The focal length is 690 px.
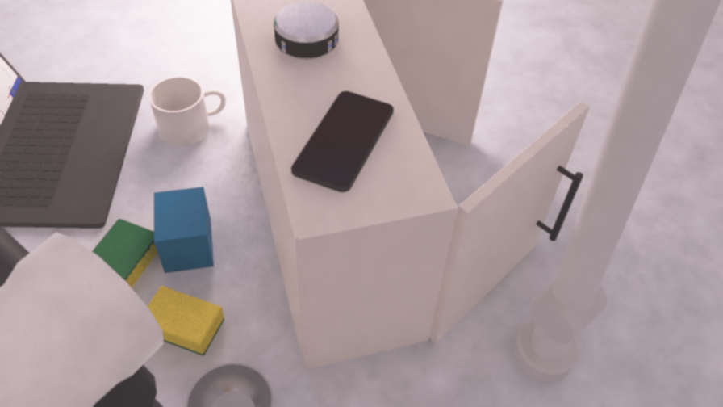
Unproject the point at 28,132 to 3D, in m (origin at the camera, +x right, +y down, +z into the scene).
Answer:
(-0.580, -0.124, 1.201)

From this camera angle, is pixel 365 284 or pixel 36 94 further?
pixel 36 94

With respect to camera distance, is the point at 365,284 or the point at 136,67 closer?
the point at 365,284

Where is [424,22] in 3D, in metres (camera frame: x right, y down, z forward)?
(0.097, -0.282, 1.072)

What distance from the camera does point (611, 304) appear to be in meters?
1.03

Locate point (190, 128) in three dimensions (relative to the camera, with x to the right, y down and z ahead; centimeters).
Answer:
(-29.5, -12.8, 118.4)

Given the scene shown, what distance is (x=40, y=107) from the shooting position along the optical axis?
4.066 feet

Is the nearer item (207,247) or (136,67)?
(207,247)

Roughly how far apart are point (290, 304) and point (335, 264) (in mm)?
236

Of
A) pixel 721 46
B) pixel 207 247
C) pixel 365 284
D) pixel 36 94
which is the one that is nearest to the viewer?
pixel 365 284

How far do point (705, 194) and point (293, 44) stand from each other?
2.501ft

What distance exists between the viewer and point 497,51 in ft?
4.60

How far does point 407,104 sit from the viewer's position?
0.85 meters

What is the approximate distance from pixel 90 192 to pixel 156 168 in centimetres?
11.4

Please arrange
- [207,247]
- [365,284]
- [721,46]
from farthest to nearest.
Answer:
[721,46]
[207,247]
[365,284]

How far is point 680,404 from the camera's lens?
938 millimetres

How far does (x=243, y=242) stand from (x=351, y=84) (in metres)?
0.35

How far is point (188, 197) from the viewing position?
1033 mm

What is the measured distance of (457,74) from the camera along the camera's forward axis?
3.682ft

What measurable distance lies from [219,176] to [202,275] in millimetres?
199

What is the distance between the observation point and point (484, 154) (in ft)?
4.00

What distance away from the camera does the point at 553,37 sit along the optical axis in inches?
56.60

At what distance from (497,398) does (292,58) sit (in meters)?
0.53
